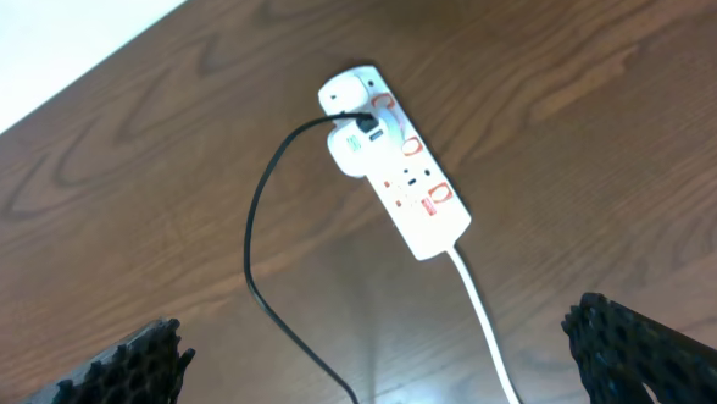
**Tell me how far into the scene the white adapter near <354, 150> sits, measured from the camera.
[a] 58.0 in
[b] 29.0 in
[c] 14.5 in
[d] 7.3 in**
c

**please estimate depth for pixel <645, 150>
[a] 8.3 in
[b] 14.7 in
[c] 4.6 in
[d] 2.6 in**
b

**Distance of the power strip near <403, 188> from the lens?
[a] 31.9 in
[b] 15.4 in
[c] 7.4 in
[d] 66.2 in**
b

**What distance is pixel <413, 377> from the camera at?
[a] 15.7 in
[b] 5.9 in
[c] 3.6 in
[d] 9.6 in**
a

